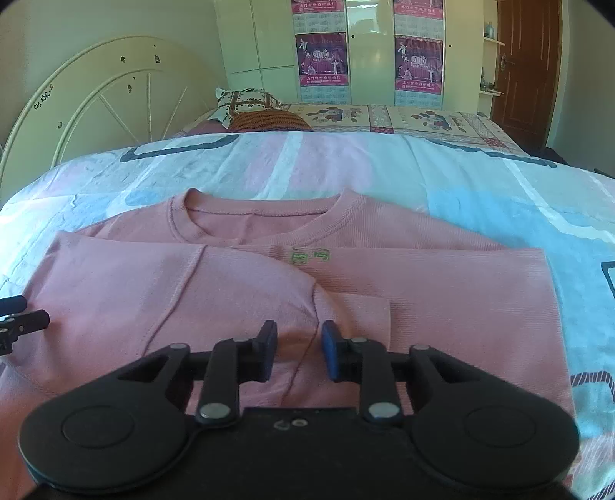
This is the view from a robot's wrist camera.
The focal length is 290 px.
Operator: Compare the depth of the point at (109, 222) and the point at (409, 76); which is closer to the camera?
Robot: the point at (109, 222)
Operator: Estimate the real-world distance between the pillow at pixel (250, 102) and the point at (150, 223). Roughly is fine. Don't use digits.
Robot: one hundred thirty-three centimetres
Operator: How far is the pillow at pixel (250, 102) from where the picture was taken? Roughly is fine. Don't use digits.
Robot: one hundred thirty-two centimetres
